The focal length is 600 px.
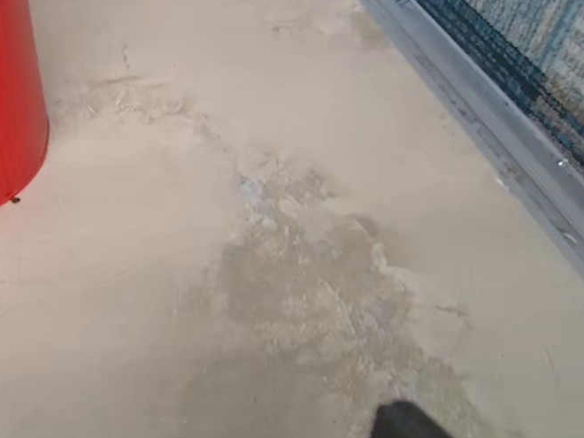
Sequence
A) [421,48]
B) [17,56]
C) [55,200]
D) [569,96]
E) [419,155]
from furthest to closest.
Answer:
[421,48], [569,96], [419,155], [55,200], [17,56]

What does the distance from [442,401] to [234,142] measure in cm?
14.4

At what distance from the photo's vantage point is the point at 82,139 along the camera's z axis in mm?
315

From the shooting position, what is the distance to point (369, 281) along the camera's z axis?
0.292m

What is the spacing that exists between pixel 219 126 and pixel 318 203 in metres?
0.068

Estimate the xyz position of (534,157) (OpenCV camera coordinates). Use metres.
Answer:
(0.123, -0.035, 0.377)

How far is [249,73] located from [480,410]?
199mm

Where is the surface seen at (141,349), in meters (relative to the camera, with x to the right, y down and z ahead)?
(-0.062, 0.050, 0.251)

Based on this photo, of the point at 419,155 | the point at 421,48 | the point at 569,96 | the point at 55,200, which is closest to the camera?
the point at 55,200

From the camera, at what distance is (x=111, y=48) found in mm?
366

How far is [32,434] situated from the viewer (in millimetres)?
221

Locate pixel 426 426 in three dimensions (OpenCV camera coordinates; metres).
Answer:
(0.017, 0.027, 0.102)

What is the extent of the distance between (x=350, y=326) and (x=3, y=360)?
144 millimetres

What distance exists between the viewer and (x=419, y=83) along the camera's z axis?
1.273ft

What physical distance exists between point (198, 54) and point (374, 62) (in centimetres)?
10.8

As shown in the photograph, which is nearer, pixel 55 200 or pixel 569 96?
pixel 55 200

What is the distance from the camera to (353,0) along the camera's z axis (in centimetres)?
44.0

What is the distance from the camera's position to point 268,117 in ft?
1.145

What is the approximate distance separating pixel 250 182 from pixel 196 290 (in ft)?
0.222

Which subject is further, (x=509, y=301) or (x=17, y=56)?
(x=509, y=301)

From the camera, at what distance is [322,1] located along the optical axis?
0.431 metres

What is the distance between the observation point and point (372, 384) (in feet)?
0.864
